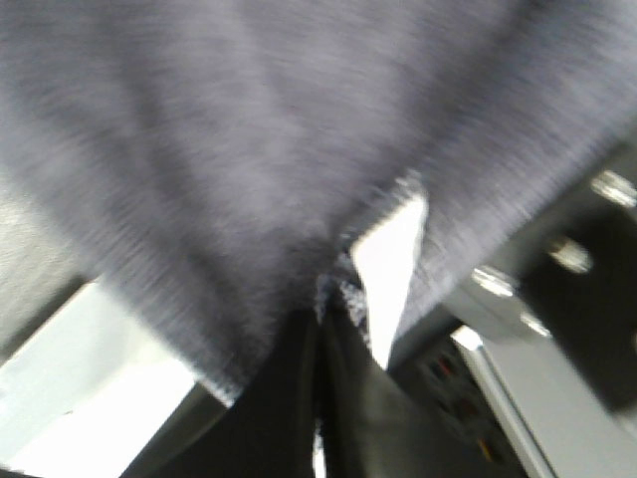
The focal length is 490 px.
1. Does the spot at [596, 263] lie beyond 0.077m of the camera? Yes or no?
Yes.
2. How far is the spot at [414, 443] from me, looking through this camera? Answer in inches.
Estimated at 2.6in.
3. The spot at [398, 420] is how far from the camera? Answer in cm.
The spot at [398, 420] sits about 7.3cm away.
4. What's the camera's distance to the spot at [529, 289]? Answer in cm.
Its depth is about 17.4cm.
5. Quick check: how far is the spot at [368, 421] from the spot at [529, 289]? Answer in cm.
It's about 12.2cm.
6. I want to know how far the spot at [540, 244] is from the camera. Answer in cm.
Approximately 16.8cm.
